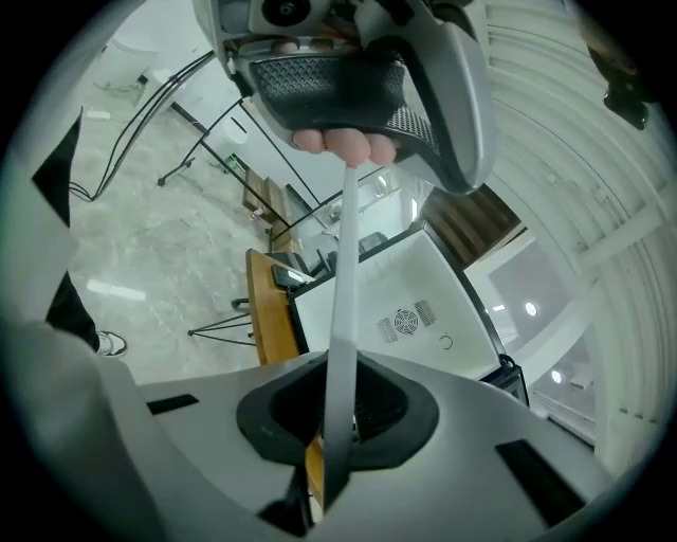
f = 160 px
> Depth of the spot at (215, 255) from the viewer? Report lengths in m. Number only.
1.107
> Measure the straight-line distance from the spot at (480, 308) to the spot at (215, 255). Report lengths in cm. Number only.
157.2
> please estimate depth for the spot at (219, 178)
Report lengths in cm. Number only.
154.3
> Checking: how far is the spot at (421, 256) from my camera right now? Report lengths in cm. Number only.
46.0
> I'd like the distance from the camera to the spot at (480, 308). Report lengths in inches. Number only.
10.6
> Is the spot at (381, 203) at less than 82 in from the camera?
No
